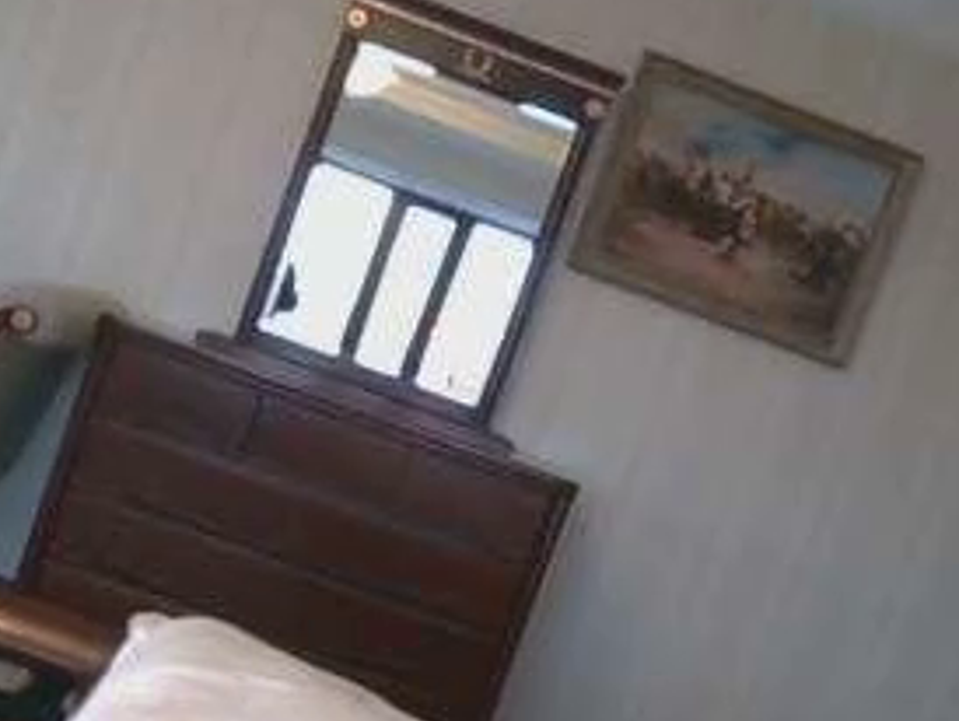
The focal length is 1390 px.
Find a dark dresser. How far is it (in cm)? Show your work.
Location: (379, 540)
Opposite edges: (63, 448), (529, 601)
Size in the image = sqrt((529 - 63)**2 + (601 - 448)**2) = 490 px
Real size ~ 113.0 cm
Distance from the camera = focal length * real size / size in the image = 1390 * 113.0 / 490 = 320.6 cm
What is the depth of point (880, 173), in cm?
369.8
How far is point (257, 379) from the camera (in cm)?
317.6
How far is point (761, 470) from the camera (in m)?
3.74
